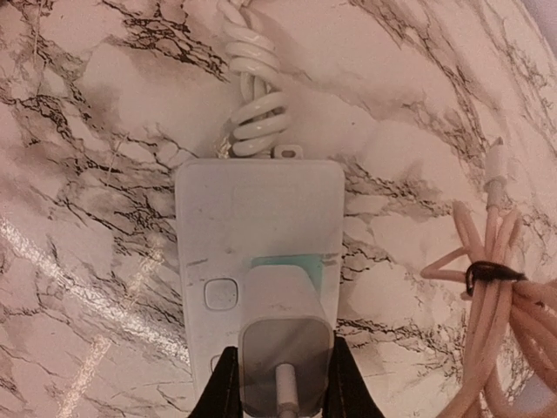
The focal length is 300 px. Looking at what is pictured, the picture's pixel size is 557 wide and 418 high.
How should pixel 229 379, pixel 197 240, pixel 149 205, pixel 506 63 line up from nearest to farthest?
pixel 229 379
pixel 197 240
pixel 149 205
pixel 506 63

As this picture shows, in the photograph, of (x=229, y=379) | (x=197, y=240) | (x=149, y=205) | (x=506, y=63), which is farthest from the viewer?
(x=506, y=63)

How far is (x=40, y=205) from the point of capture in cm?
13.5

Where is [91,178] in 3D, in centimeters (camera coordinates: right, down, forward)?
(-9.6, -1.5, 14.1)

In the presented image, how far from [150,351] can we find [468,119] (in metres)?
0.276

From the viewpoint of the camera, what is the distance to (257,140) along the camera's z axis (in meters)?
0.136

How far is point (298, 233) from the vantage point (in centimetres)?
13.3

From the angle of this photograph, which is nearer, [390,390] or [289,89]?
[289,89]

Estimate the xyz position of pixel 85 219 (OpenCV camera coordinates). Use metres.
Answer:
(-0.101, 0.007, 0.143)

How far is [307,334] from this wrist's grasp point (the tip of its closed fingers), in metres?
0.024

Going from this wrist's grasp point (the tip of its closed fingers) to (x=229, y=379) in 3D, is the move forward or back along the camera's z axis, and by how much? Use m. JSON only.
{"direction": "back", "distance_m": 0.022}

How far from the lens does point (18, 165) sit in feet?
0.423

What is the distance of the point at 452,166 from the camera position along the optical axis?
0.628ft

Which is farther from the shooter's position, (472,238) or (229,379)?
(472,238)

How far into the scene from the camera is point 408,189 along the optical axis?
0.603 ft

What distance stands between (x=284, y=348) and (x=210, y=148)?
10.9 cm

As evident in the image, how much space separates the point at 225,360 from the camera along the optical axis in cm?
8.1

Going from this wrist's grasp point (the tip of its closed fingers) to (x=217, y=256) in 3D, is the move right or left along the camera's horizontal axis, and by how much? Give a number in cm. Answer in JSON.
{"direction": "left", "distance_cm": 2.5}

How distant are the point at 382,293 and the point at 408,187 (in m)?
0.073

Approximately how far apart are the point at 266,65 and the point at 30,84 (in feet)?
0.451

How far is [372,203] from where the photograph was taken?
0.179 meters

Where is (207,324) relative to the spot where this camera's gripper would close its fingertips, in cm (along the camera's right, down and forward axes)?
(-3.1, 0.3, 3.7)

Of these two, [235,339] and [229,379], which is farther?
[235,339]

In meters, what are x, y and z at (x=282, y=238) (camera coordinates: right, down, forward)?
(0.005, 0.014, 0.132)

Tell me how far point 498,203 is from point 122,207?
11.09 inches

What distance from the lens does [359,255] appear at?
181 mm

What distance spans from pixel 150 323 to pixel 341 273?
4.69 inches
